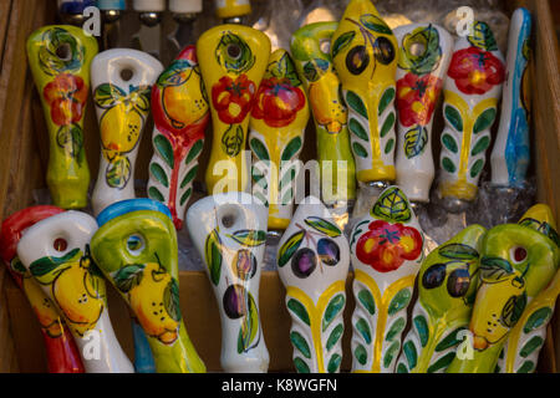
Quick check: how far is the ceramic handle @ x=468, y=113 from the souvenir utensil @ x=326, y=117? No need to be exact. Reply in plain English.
The estimated distance from the souvenir utensil @ x=326, y=117 to the ceramic handle @ x=468, y=113 is 9 centimetres.
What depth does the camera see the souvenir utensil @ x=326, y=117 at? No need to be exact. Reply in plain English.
The z-distance from the camera to the souvenir utensil @ x=326, y=117 is 98 centimetres.
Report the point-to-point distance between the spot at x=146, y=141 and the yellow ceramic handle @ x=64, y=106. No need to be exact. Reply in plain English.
distance from the spot at x=146, y=141 to the yellow ceramic handle @ x=64, y=106 is roughly 6 centimetres
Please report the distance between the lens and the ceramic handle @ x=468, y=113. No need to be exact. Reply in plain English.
Seen from the camera, the ceramic handle @ x=468, y=113 lies at a depth of 98 centimetres.
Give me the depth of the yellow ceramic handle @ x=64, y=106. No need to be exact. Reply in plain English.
Measured from the camera, the yellow ceramic handle @ x=64, y=106 is 96 centimetres away.
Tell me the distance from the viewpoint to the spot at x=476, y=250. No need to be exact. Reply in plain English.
Seen from the camera, the spot at x=476, y=250 lies at a depth of 91 centimetres.
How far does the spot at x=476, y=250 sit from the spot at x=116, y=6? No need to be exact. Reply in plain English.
Going straight from the spot at x=116, y=6 to the spot at x=476, y=250 covers 28 centimetres.
